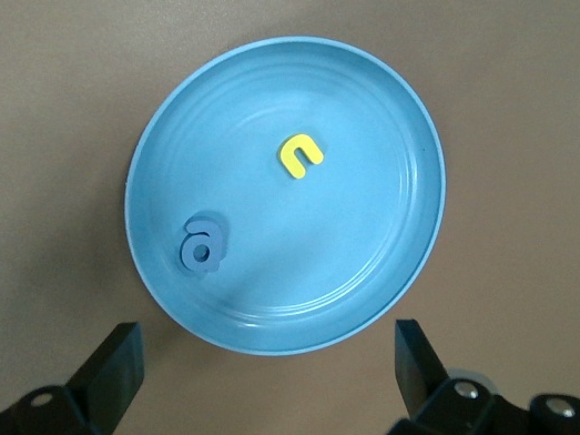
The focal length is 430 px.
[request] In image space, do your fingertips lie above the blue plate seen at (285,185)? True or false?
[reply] false
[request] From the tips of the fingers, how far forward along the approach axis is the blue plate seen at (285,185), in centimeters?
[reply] approximately 11.3 centimeters
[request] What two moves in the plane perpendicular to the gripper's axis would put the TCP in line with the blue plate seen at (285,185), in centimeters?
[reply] right by 0.4 centimeters, then up by 3.7 centimeters
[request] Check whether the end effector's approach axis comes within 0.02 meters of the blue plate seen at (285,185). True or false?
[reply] false
